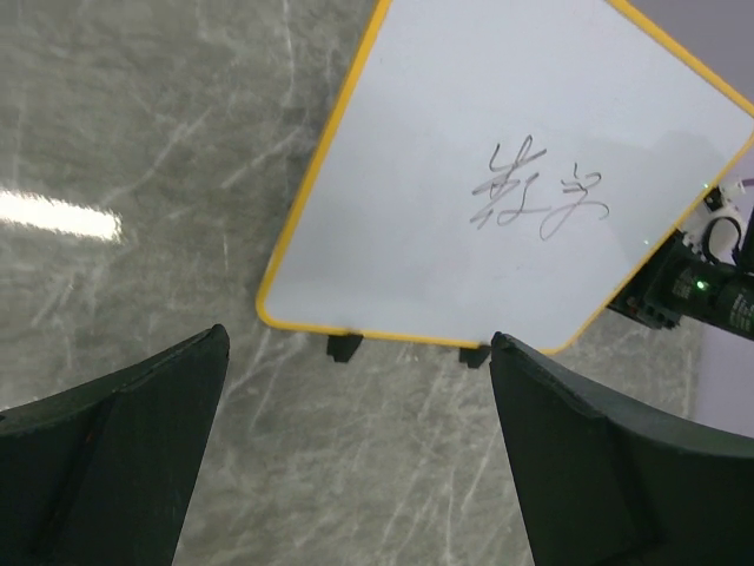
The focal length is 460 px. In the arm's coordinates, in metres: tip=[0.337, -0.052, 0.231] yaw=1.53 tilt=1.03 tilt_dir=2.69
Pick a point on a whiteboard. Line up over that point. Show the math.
Whiteboard: at (516, 147)
Going straight down, the gripper lands at: (201, 313)
Offset right in the image ≈ 0.166 m
Offset up in the image ≈ 0.114 m
Image right, in the arm's axes = (cos(yaw), sin(yaw)) = (cos(1.53), sin(1.53)) = (0.041, 0.999)
Image up, in the arm's axes = (-sin(yaw), cos(yaw)) = (-0.999, 0.041)
Move = offset right × image right + offset up × image up = 0.166 × (0.041, 0.999) + 0.114 × (-0.999, 0.041) = (-0.107, 0.171) m
New position = tip + move = (0.337, -0.052) + (-0.107, 0.171) = (0.230, 0.119) m
Length of the move = √((-0.107)² + 0.171²) = 0.202 m
Lined up already (within 0.02 m)? 0.202 ≥ 0.02, so no
